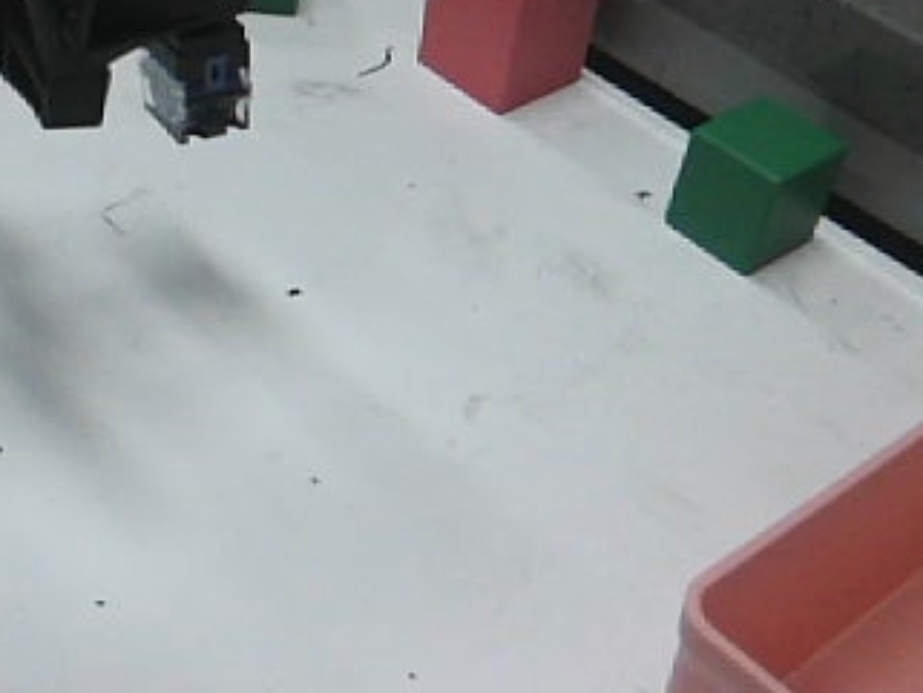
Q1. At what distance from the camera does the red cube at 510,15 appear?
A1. 657 mm

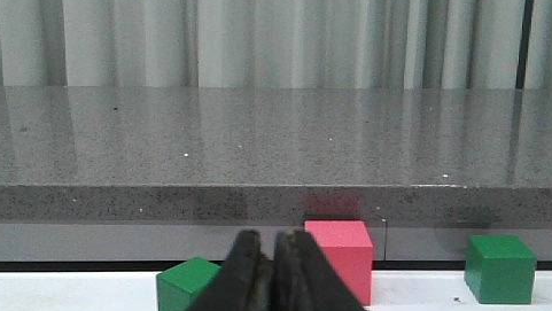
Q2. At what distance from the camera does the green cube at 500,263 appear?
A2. 519 mm

